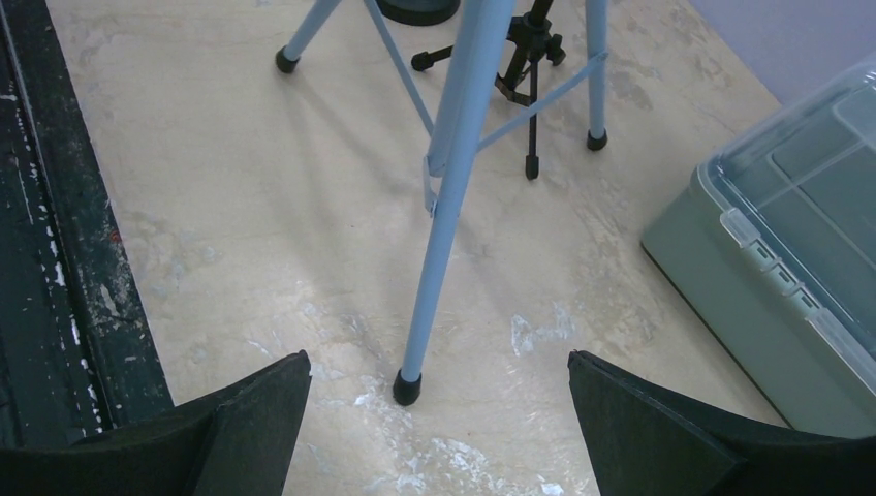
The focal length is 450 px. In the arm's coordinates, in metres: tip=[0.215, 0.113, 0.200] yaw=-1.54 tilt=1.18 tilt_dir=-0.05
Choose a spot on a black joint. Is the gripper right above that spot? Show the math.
Black joint: pixel (406, 390)
Where the gripper would land: (391, 418)
Offset right in the image: about 0.009 m
Offset up in the image: about 0.018 m
Image right, in the arm's axes = (cos(yaw), sin(yaw)) = (cos(-1.54), sin(-1.54)) = (0.031, -1.000)
Image up, in the arm's axes = (-sin(yaw), cos(yaw)) = (1.000, 0.031)
Move = offset right * image right + offset up * image up = 0.009 * (0.031, -1.000) + 0.018 * (1.000, 0.031) = (0.018, -0.008) m
New position = tip + move = (0.215, 0.113) + (0.018, -0.008) = (0.233, 0.105) m
Distance to move = sqrt(0.018^2 + (-0.008)^2) = 0.01970 m
Lined up (within 0.02 m)? 0.01970 < 0.02, so yes
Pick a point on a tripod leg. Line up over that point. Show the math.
Tripod leg: pixel (485, 43)
Where the gripper would land: (391, 418)
Offset right in the image: about 0.018 m
Offset up in the image: about 0.136 m
Image right, in the arm's axes = (cos(yaw), sin(yaw)) = (cos(-1.54), sin(-1.54)) = (0.031, -1.000)
Image up, in the arm's axes = (-sin(yaw), cos(yaw)) = (1.000, 0.031)
Move = offset right * image right + offset up * image up = 0.018 * (0.031, -1.000) + 0.136 * (1.000, 0.031) = (0.137, -0.014) m
New position = tip + move = (0.215, 0.113) + (0.137, -0.014) = (0.352, 0.099) m
Distance to move = sqrt(0.137^2 + (-0.014)^2) = 0.138 m
Lined up already (within 0.02 m)? 0.138 >= 0.02, so no
